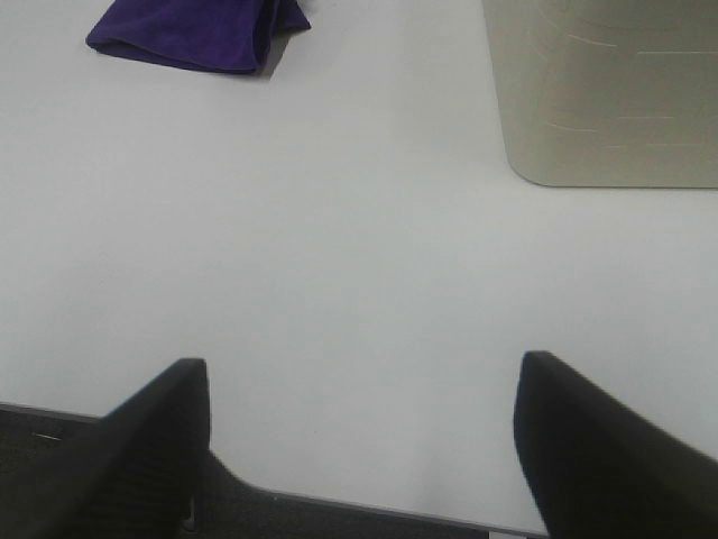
Measured from the camera, the closer of the surface at (x=618, y=450) and the surface at (x=499, y=27) is the surface at (x=618, y=450).
Measured from the camera, the closer of the surface at (x=106, y=76) and the surface at (x=238, y=401) is the surface at (x=238, y=401).
Measured from the camera, the closer of the surface at (x=365, y=225) and the surface at (x=493, y=63) is the surface at (x=365, y=225).
The surface at (x=68, y=176) appears at a camera distance of 43.0 cm.
